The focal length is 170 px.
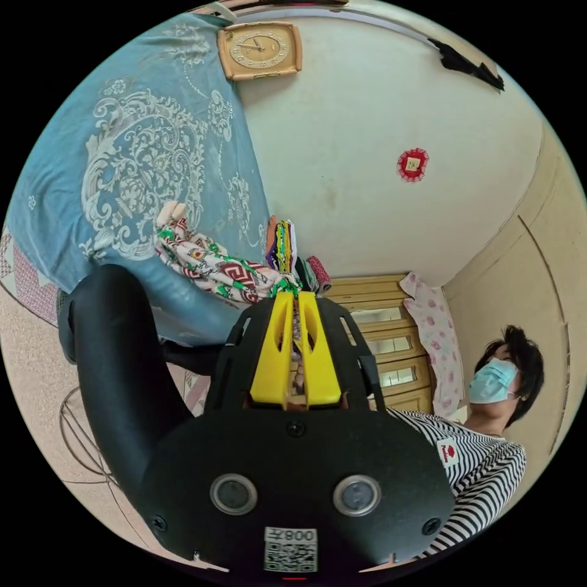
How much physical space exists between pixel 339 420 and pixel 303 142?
52.00 inches

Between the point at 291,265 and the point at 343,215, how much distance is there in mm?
698

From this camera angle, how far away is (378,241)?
1.715 meters

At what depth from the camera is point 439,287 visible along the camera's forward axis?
8.400ft

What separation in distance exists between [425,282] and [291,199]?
2712 mm

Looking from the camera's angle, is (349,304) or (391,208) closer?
(391,208)

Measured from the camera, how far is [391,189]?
44.47 inches

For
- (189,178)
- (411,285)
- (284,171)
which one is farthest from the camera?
(411,285)

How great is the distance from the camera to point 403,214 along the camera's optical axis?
1.353m

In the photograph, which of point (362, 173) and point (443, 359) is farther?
point (443, 359)

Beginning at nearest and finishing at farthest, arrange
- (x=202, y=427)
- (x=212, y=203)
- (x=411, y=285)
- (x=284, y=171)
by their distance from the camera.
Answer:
(x=202, y=427) → (x=212, y=203) → (x=284, y=171) → (x=411, y=285)

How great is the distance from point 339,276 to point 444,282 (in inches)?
87.09

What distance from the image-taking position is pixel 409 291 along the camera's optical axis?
2078 mm

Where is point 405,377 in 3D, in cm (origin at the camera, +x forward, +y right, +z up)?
(168.6, 133.2, -96.0)

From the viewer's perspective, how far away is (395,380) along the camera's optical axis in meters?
1.704

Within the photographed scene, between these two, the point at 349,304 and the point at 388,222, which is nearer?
the point at 388,222

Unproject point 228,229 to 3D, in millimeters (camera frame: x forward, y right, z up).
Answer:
(650, -272, 282)

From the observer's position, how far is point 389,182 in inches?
42.34

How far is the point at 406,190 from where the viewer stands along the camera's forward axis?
3.638ft

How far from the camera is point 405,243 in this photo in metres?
1.711

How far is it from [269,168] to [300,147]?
0.262 meters

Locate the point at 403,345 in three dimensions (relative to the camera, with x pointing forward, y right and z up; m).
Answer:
(1.837, 1.349, -0.595)

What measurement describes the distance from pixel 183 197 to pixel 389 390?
7.732ft
